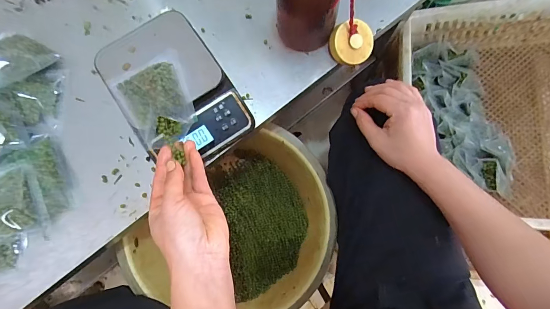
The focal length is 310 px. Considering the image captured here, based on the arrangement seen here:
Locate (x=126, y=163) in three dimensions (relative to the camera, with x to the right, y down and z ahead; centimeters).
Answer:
(-22.4, 1.3, 47.4)

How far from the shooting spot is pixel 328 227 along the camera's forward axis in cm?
55.6

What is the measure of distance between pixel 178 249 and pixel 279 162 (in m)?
0.393

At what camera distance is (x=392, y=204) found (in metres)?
0.435

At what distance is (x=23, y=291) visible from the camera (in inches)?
17.24

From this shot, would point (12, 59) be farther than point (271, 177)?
No

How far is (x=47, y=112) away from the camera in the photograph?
0.490m

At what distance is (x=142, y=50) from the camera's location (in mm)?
455

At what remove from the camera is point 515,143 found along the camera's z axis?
696 mm

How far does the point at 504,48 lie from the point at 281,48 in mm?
551

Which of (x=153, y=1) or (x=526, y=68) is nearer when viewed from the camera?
(x=153, y=1)

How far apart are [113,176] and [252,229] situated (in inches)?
10.84

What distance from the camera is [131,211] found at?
452 millimetres

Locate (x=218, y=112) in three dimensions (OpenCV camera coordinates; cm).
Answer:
(-8.1, -6.1, 45.2)

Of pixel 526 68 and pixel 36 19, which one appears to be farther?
pixel 526 68

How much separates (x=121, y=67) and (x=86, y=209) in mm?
212

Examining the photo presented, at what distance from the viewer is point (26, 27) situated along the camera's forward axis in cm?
51.7

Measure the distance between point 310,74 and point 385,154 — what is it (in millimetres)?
174

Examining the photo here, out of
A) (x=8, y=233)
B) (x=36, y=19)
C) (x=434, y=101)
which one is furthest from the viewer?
(x=434, y=101)

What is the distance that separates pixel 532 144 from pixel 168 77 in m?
0.759

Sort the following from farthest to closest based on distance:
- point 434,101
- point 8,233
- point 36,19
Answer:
point 434,101, point 36,19, point 8,233

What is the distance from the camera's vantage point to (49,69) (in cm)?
49.8

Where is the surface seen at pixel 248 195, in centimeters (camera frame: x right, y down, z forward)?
(-5.3, 8.3, 63.0)
